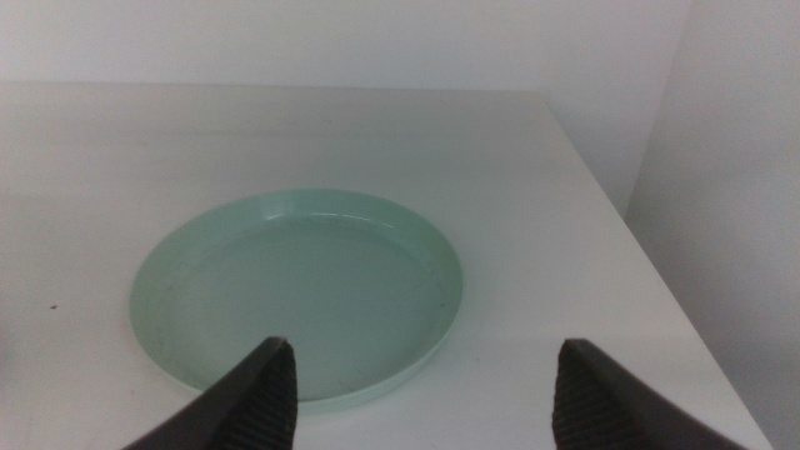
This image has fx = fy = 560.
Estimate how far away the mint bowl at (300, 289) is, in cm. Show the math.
Real size: about 18.8 cm
Edges: (130, 295), (461, 295)
Size in the image = 461 - 130 = 331 px
Distance from the camera = focal length * real size / size in the image = 560 * 18.8 / 331 = 31.8 cm
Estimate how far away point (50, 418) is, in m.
0.263
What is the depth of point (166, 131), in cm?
51.9
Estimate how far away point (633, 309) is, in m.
0.336
